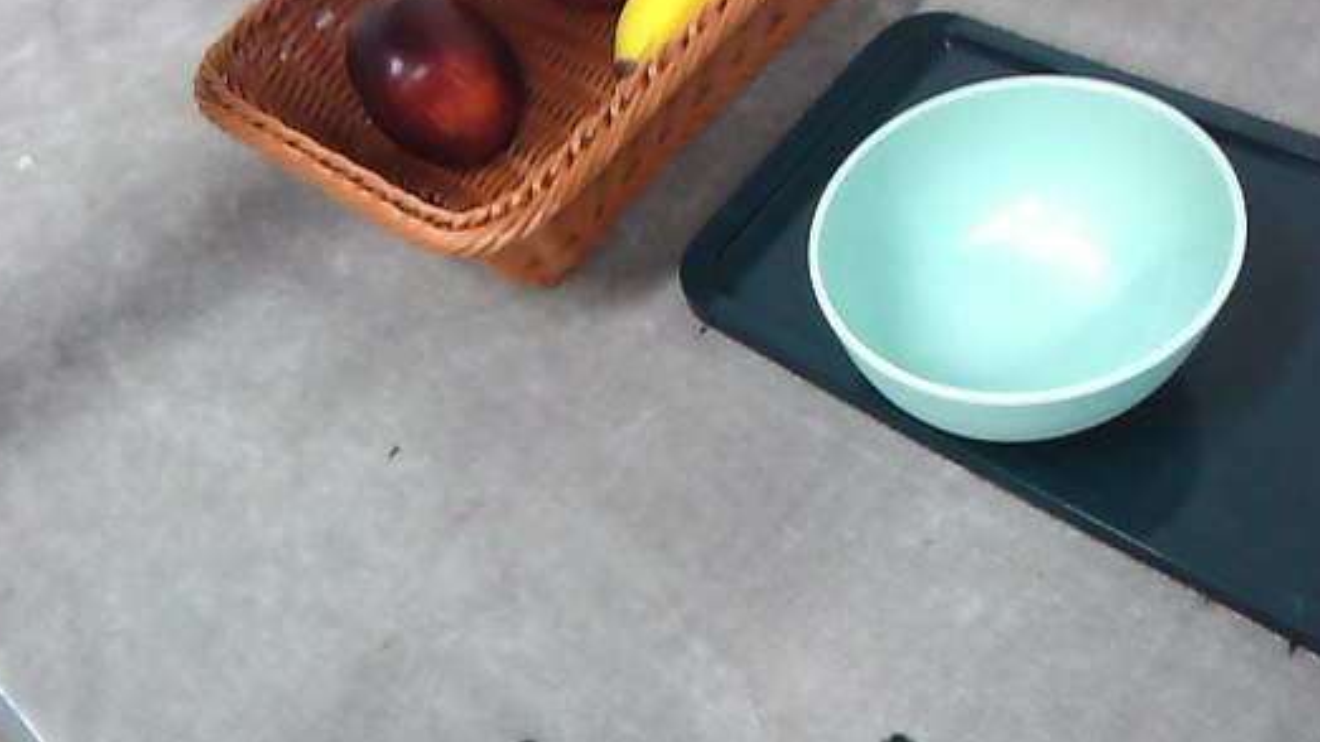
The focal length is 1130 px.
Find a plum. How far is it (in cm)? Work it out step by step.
Location: (437, 71)
Opposite edges: (371, 120), (499, 35)
Apparent span = √((499 - 371)² + (120 - 35)²) = 154 px
Physical span ≈ 6.0 cm
Depth = focal length × physical span / apparent span = 1130 × 6.0 / 154 = 44.0 cm
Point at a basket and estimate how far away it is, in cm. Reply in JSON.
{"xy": [513, 215], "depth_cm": 37.1}
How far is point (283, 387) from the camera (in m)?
0.443
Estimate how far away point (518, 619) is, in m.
0.368
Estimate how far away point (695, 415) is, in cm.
39.3
